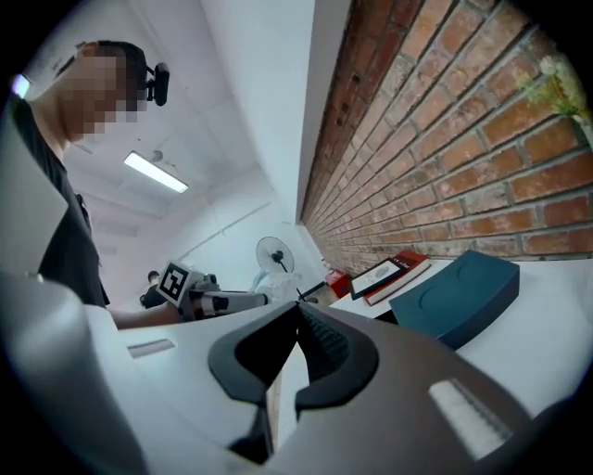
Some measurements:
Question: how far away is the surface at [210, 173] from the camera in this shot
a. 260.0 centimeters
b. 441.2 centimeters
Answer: a

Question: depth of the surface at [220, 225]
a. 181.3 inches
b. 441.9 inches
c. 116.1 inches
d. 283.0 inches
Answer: c

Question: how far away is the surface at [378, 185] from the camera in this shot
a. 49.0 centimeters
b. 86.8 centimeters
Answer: a

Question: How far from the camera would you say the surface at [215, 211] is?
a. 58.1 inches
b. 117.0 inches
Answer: b

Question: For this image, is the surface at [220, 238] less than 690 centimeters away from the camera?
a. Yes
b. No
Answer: a

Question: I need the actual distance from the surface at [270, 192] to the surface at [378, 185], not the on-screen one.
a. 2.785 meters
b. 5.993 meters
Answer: a

